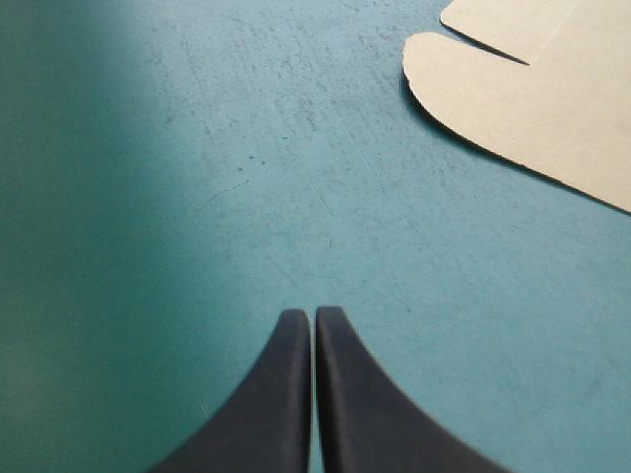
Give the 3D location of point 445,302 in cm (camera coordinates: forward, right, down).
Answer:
(29.2, 7.2, 3.7)

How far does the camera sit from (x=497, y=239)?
0.316 m

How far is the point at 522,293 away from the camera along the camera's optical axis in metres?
0.294

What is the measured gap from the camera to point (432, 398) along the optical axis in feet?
0.857

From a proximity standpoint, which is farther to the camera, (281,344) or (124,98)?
(124,98)

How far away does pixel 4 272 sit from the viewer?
12.35 inches

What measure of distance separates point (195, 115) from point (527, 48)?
278mm

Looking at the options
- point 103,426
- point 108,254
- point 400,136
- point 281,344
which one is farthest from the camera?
point 400,136

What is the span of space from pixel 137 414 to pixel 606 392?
22.8cm

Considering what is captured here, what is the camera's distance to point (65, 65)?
1.444ft

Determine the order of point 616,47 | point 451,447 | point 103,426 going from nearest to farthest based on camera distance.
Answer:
point 451,447, point 103,426, point 616,47

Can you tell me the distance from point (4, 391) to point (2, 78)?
28.9cm

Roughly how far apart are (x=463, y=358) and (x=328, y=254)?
0.095 m

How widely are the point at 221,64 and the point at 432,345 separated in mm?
294

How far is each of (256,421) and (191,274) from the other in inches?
9.53

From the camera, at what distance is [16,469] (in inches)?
9.74

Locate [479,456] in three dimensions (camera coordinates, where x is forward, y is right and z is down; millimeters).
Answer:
(65, 20, 27)

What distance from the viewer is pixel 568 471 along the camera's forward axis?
0.788 feet

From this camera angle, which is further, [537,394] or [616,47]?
[616,47]

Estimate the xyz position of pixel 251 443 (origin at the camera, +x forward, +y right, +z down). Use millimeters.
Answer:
(69, -8, 27)

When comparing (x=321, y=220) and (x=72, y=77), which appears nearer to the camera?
(x=321, y=220)

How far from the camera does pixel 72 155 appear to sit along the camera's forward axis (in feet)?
1.223

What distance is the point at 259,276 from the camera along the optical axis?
306mm
